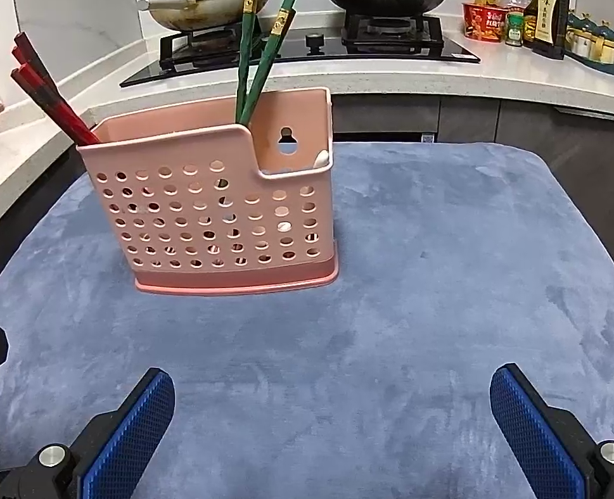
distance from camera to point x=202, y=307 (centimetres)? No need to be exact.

31 centimetres, roughly.

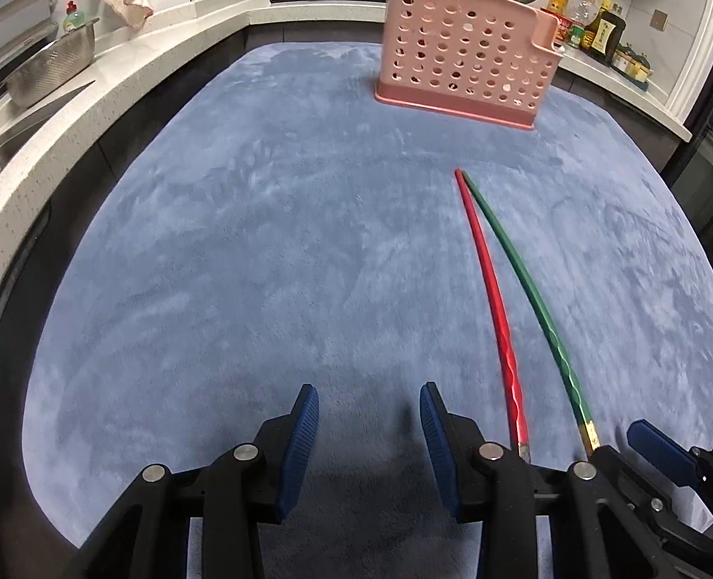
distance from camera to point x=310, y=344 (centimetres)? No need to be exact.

16 centimetres, roughly.

